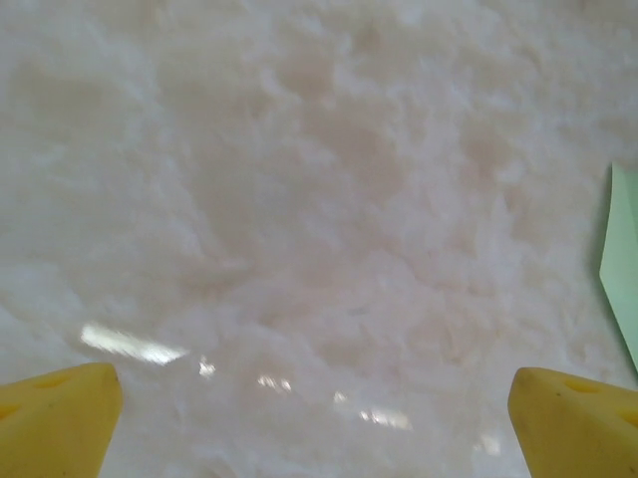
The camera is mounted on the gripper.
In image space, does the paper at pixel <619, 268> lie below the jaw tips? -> No.
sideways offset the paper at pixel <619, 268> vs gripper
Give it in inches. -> Around 8.2in right.
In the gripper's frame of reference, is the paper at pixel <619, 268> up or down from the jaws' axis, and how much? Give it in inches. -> Shift 2.4in down.
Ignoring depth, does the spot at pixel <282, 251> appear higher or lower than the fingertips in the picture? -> In the picture, the spot at pixel <282, 251> appears higher than the fingertips.
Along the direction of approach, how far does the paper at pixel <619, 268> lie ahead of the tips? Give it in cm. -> 16.4cm along the approach axis.
